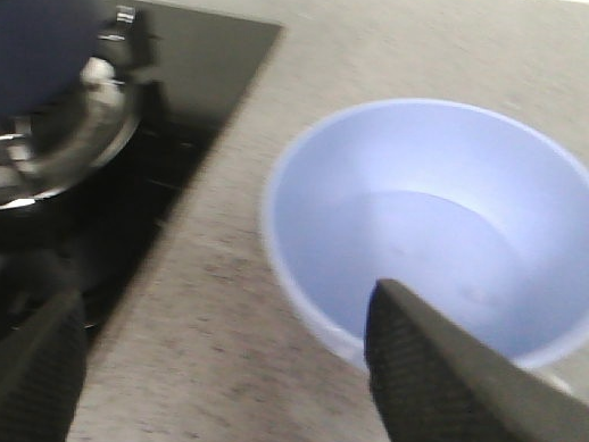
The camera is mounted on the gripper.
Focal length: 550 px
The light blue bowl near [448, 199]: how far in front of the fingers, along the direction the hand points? 19.0 cm
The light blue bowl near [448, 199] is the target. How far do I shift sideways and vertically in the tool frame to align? Right: 12.6 cm, then down: 5.4 cm
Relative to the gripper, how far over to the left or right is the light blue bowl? Right: 12.6 cm
